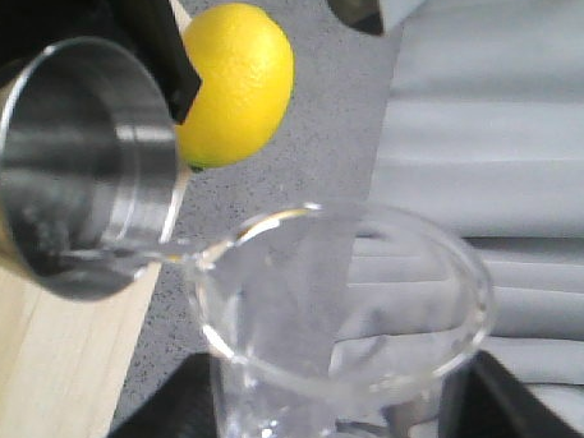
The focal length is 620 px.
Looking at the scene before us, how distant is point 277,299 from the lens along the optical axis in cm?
11.7

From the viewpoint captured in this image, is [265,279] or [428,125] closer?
[265,279]

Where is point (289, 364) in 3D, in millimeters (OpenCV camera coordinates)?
(0, 29, 124)

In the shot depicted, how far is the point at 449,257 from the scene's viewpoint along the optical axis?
10.5 cm

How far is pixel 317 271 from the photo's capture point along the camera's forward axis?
11.8cm

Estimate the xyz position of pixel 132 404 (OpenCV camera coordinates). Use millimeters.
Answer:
(-88, 103, 357)

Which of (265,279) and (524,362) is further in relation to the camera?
(524,362)

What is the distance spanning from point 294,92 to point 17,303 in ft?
1.04

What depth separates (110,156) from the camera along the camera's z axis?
13.4cm

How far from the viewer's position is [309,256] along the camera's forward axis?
115 millimetres

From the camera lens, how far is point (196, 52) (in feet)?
0.99

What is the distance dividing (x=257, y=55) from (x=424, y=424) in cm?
24.6

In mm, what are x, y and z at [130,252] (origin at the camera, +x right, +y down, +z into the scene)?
(-34, 7, 136)

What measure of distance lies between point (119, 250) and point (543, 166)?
593 millimetres

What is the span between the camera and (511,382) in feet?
0.32

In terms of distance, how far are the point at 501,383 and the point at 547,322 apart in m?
0.52

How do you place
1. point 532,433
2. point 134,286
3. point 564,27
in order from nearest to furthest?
point 532,433 → point 134,286 → point 564,27

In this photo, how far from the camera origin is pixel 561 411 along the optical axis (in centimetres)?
51.0

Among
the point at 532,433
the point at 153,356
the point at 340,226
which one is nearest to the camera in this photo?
the point at 532,433

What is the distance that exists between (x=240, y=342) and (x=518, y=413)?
0.158 ft

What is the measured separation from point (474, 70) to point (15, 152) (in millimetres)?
699

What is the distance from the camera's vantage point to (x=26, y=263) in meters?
0.11

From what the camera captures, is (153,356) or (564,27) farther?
(564,27)
